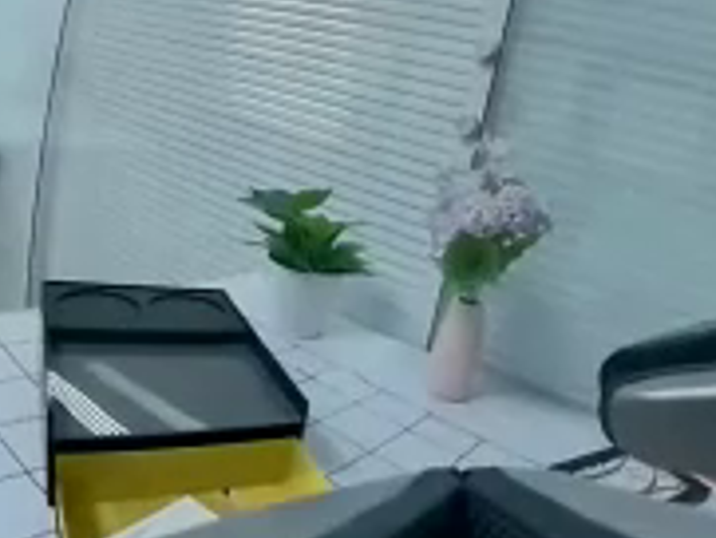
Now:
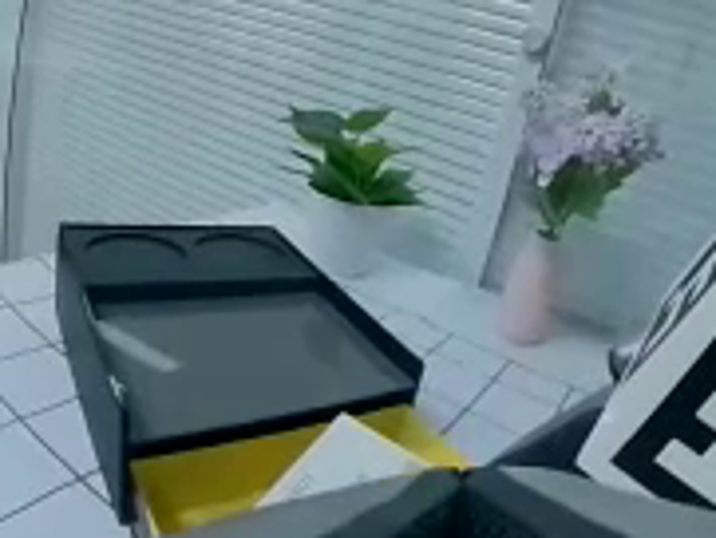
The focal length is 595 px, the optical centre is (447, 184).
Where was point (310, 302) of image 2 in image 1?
[237, 352]
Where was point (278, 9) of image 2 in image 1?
[267, 92]
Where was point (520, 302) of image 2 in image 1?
[444, 362]
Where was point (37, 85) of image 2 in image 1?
[63, 161]
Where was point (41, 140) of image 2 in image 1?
[65, 212]
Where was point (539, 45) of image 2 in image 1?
[480, 123]
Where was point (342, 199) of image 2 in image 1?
[292, 268]
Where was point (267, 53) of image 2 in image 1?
[257, 131]
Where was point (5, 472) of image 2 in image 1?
out of view
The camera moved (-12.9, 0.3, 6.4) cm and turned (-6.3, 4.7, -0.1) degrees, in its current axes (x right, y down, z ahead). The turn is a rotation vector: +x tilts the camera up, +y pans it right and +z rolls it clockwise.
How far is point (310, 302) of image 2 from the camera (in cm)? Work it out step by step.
Match in image 1: (237, 352)
Lens distortion: too large to triangulate
Depth ≈ 48.2 cm
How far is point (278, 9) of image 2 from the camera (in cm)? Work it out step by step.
Match in image 1: (267, 92)
Lens distortion: small
With the camera's turn undone = (267, 92) rotated by (6.3, -4.7, 0.1) degrees = (207, 19)
Parallax in x = 207 - 278 = -71 px
Pixels from centre = 207 - 447 = -240 px
Depth = (focal length · move right - pixels from centre · move ahead) / parallax = (595 · (-12.9) - (-240) · 6.4) / (-71) = (-7675.5 - (-1536)) / (-71) = -6139.5 / (-71) = 86.5 cm
